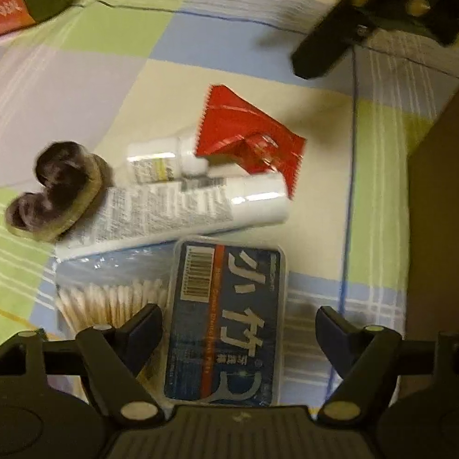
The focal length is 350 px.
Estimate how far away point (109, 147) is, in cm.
21.2
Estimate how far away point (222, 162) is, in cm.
20.8
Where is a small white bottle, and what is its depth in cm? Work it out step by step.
Location: (164, 158)
Edge pixels: (131, 170), (194, 151)
Span in pixels = sqrt((194 - 131)^2 + (170 - 151)^2) = 66 px
Actual span ≈ 3.8 cm
Depth = focal length * actual span / span in pixels = 350 * 3.8 / 66 = 20.2 cm
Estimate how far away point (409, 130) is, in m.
0.236
